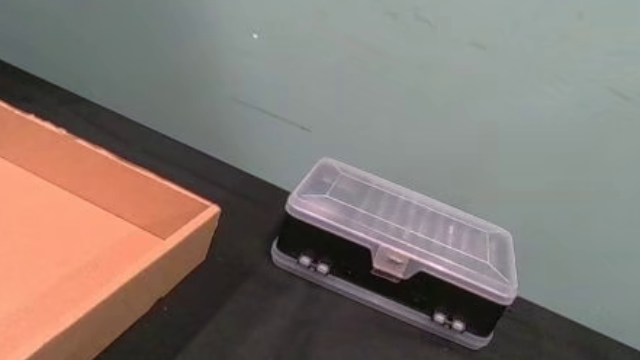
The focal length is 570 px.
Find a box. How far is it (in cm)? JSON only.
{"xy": [423, 262], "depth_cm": 35.3}
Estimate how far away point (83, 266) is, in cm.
31.9
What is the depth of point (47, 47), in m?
0.840
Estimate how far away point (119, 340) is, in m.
0.284
